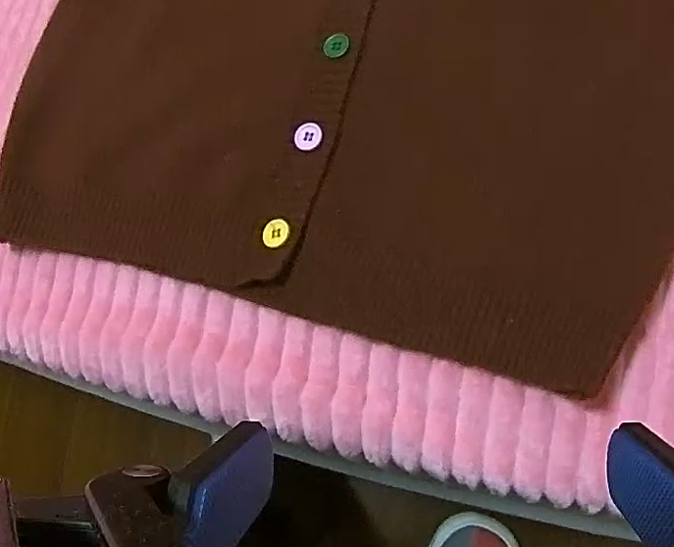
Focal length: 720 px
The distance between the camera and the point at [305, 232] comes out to 0.418 m.
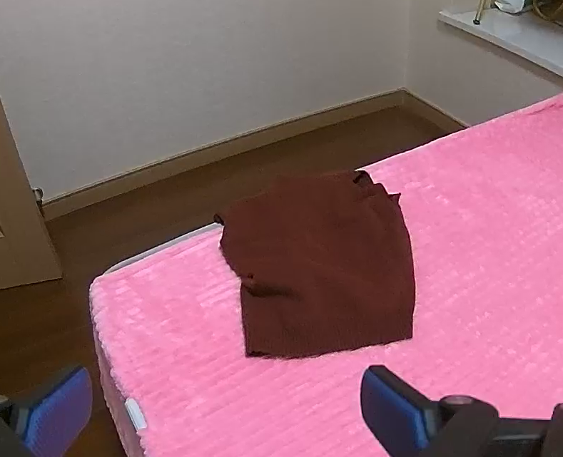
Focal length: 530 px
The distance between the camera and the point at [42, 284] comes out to 1.503 m.
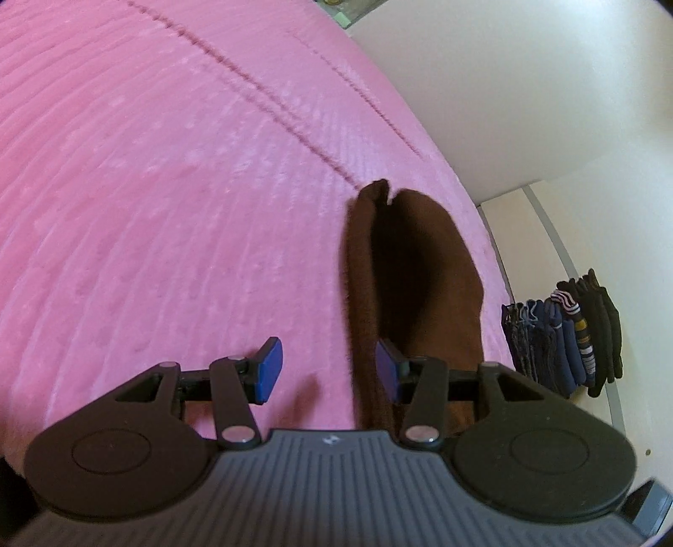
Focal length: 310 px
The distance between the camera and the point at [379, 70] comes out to 1.073 m.
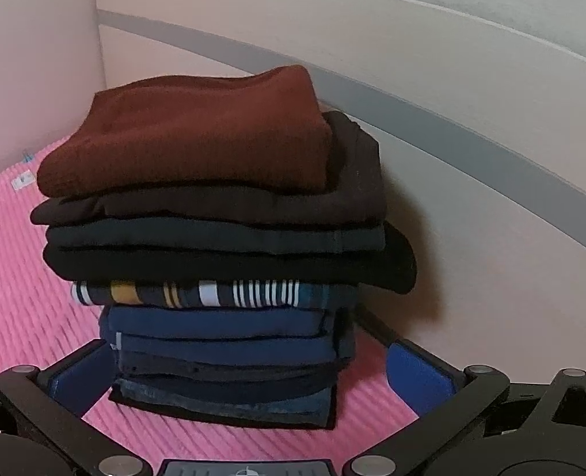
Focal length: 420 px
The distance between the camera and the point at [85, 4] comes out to 1.027 m.
